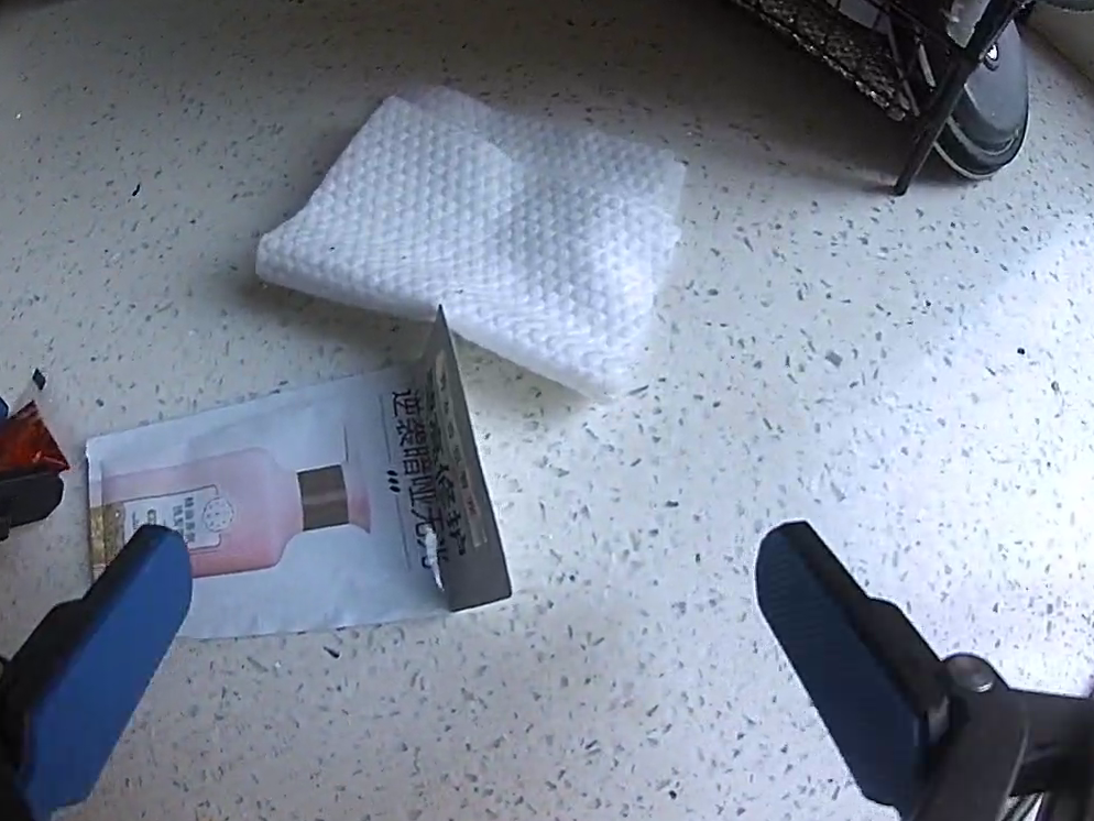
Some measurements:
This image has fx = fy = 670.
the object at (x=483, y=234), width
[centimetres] 9.1cm.
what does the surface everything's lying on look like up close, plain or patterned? It's pale with small dark and greyish specks scattered all over.
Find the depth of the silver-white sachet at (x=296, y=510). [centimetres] 15.3cm.
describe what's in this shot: An open blue-and-black gripper over a speckled pale surface, with a white packet showing a pink bottle, a folded piece of white bubbly wrap, a bit of a red-orange packet at the left edge and a black wire basket or rack at the top right.
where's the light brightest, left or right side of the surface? Right side
